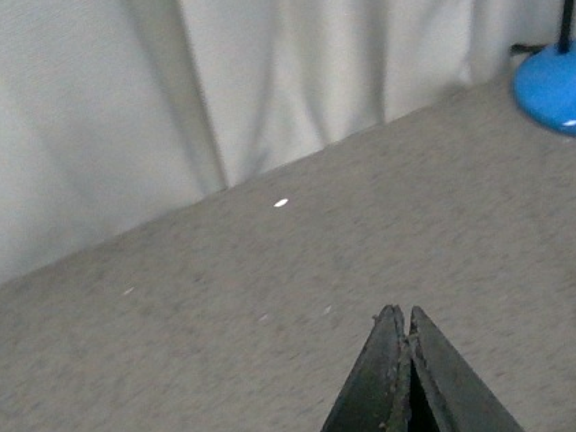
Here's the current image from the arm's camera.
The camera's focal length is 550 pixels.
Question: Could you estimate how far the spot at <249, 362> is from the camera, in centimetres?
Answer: 36.1 centimetres

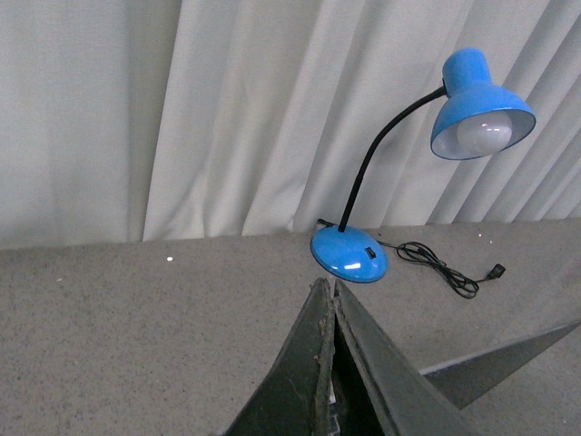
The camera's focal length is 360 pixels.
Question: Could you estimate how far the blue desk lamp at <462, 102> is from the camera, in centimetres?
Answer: 41.4 centimetres

